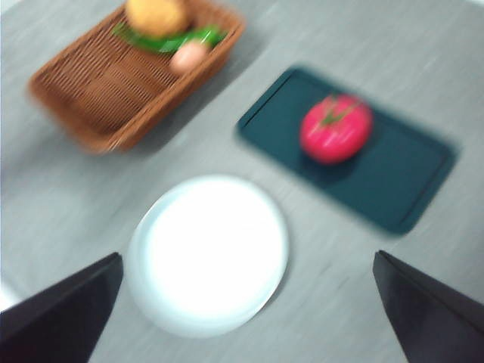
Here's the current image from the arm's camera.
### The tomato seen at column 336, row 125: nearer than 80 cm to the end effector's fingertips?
yes

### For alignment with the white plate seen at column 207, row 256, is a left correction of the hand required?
yes

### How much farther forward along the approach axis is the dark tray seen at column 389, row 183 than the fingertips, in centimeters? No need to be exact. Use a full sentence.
Depth-wise, along the approach, the dark tray seen at column 389, row 183 lies in front of the fingers by 30 cm.

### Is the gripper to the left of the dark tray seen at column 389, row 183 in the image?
yes

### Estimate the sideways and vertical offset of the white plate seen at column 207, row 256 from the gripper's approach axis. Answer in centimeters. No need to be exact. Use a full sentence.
The in-plane displacement from the gripper axis to the white plate seen at column 207, row 256 amounts to 5 cm left and 17 cm down.

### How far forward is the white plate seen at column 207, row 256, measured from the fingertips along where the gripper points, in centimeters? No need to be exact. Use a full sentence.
Ignoring sideways offset, the white plate seen at column 207, row 256 is ahead of the fingertips along the gripper's pointing direction by 25 cm.

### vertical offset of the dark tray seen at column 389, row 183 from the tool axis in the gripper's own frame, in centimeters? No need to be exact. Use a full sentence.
The TCP, moving up or down in the end effector's frame to center on the dark tray seen at column 389, row 183, needs to go 9 cm down.

